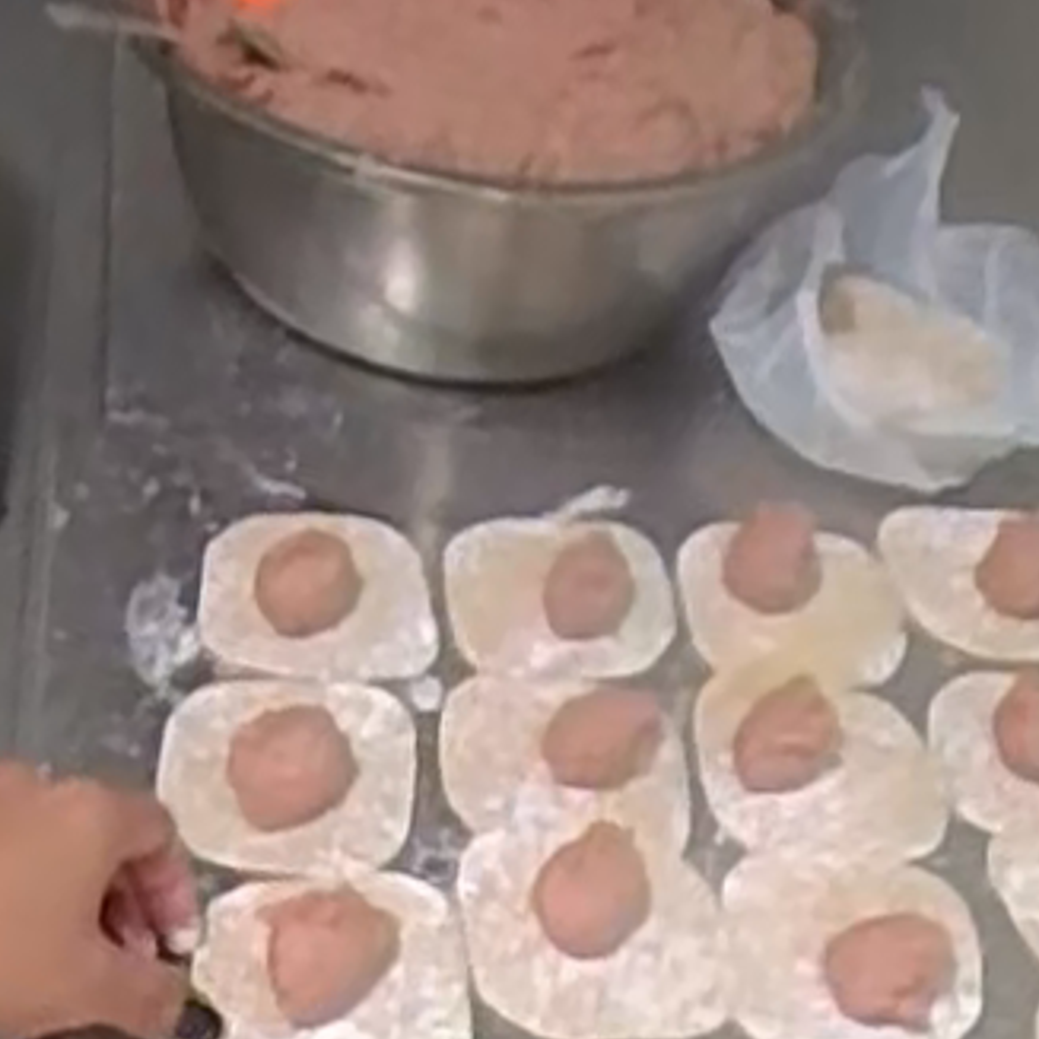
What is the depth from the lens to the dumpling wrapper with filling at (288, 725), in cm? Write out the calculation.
Edge pixels: (154, 776), (416, 776)
True span across the line of sight ≈ 8.1 cm
Span in pixels = 416 − 154 = 262 px
Focal length ≈ 2200 px
Depth = focal length × true span ÷ span in pixels = 2200 × 8.1 ÷ 262 = 68.0 cm
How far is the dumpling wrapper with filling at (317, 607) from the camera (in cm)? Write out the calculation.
Edge pixels: (197, 597), (431, 597)
True span across the line of sight ≈ 7.8 cm
Span in pixels = 431 − 197 = 234 px
Depth = focal length × true span ÷ span in pixels = 2200 × 7.8 ÷ 234 = 73.3 cm
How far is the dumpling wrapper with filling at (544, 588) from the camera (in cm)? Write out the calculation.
Edge pixels: (442, 597), (674, 597)
True span across the line of sight ≈ 8.0 cm
Span in pixels = 674 − 442 = 232 px
Depth = focal length × true span ÷ span in pixels = 2200 × 8.0 ÷ 232 = 75.9 cm
